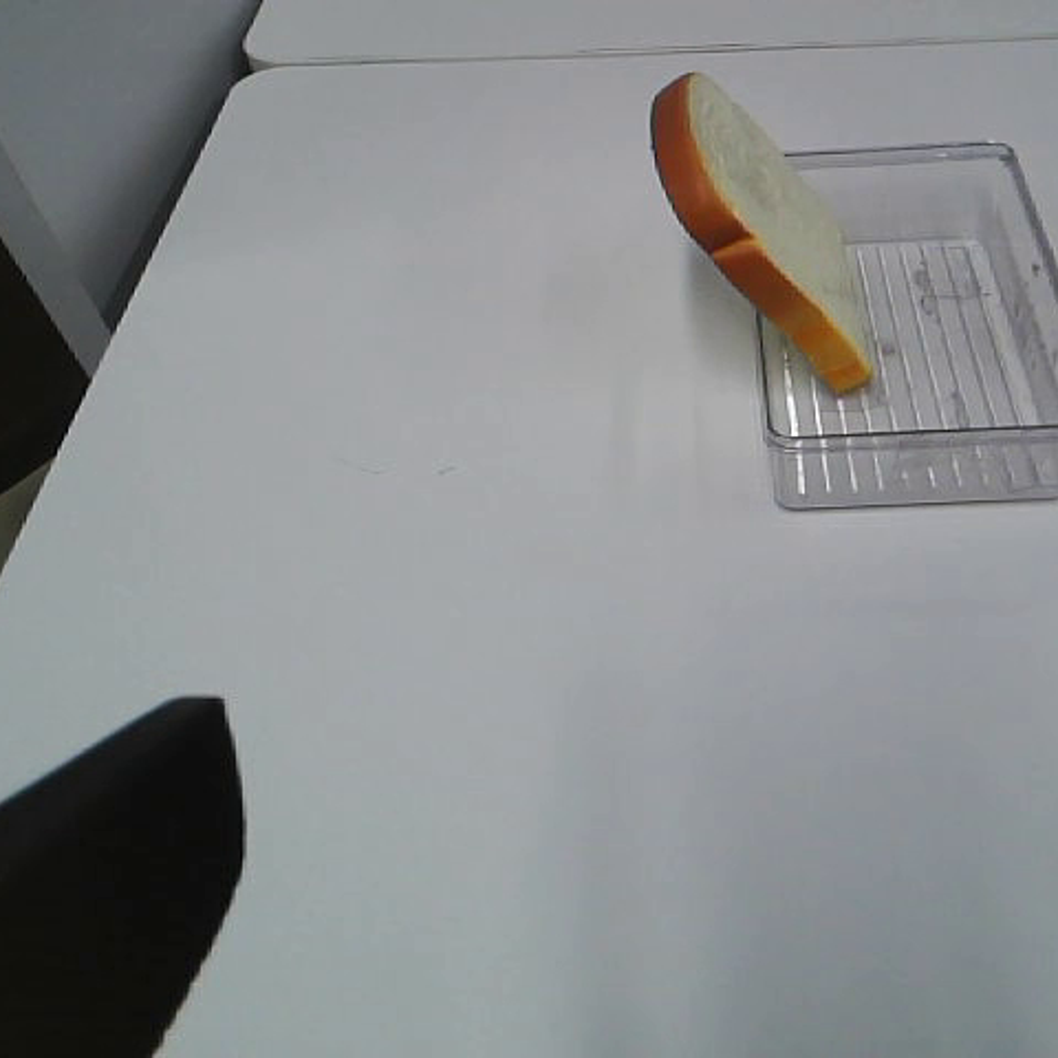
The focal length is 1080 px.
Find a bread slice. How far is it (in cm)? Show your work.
Location: (730, 181)
Opposite edges: (655, 98), (867, 347)
Size in pixels = √((867 - 655)² + (347 - 98)²) = 327 px
Actual size ≈ 14.1 cm
Depth = focal length × actual size / size in pixels = 1080 × 14.1 / 327 = 46.6 cm
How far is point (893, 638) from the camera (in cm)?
41.3
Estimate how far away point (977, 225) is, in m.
0.558
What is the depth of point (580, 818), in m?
0.370
